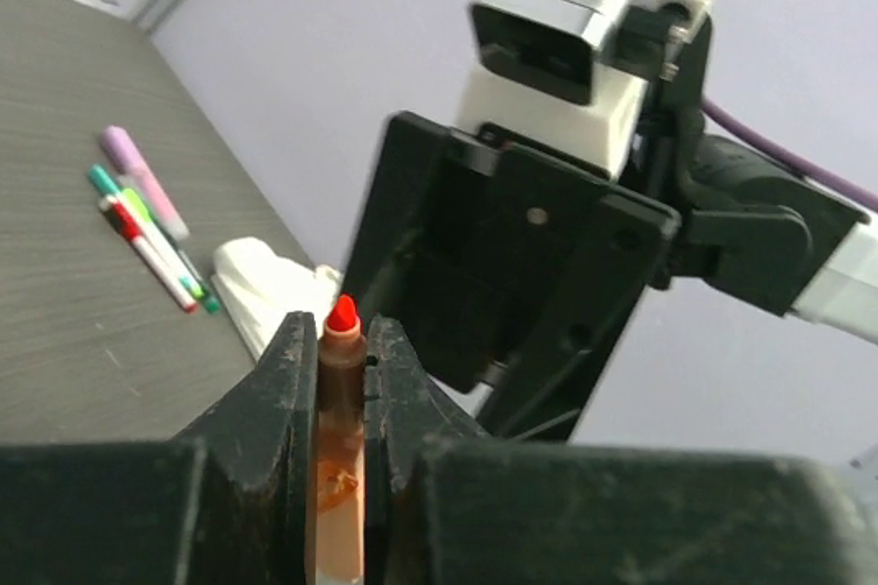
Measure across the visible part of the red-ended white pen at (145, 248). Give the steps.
True size ≈ 10.9 cm
Edge pixels: (105, 198), (194, 307)
Size in pixels = √((194 - 105)² + (307 - 198)²) = 141 px
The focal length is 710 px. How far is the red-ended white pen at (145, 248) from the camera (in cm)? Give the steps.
Depth = focal length · true size / size in pixels = 710 · 10.9 / 141 = 54.9 cm
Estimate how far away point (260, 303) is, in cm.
59.6
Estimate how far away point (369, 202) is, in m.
0.244
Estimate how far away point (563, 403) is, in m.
0.239
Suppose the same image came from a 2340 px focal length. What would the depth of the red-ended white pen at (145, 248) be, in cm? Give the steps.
Depth = focal length · true size / size in pixels = 2340 · 10.9 / 141 = 180.9 cm
